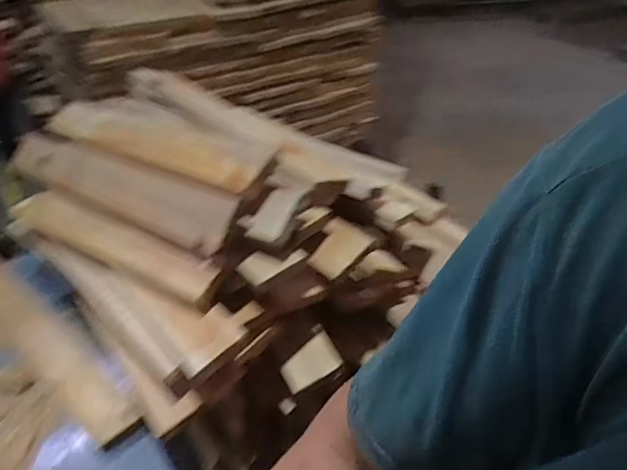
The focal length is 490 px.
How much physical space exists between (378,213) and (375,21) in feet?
5.500

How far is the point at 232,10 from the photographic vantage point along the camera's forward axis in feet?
5.645

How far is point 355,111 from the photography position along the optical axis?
7.399 ft

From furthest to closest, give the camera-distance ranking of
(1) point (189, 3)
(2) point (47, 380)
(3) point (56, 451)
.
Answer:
(1) point (189, 3), (2) point (47, 380), (3) point (56, 451)

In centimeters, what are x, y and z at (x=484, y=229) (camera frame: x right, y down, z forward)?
(8.0, -0.3, 22.7)

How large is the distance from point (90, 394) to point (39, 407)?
0.236ft

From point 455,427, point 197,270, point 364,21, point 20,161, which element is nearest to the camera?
point 455,427

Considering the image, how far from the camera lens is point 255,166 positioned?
62.1 cm

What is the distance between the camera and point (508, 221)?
8.10 inches

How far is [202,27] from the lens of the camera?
5.016 ft

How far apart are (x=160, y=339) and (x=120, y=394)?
0.535 feet

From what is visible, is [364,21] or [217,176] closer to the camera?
[217,176]

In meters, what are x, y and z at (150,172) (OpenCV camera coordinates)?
(-0.232, -0.089, 0.707)

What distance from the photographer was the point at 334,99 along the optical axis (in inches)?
81.61

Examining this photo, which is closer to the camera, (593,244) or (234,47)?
(593,244)

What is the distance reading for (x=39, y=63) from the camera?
192.3 centimetres

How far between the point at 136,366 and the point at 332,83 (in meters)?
1.640

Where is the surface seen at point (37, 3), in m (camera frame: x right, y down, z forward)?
(-1.003, -0.844, 1.818)

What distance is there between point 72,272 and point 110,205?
11.0 cm

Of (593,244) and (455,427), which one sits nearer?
(593,244)

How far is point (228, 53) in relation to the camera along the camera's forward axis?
1670 millimetres

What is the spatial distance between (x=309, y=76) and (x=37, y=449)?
156.3cm

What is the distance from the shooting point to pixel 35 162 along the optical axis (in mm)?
857
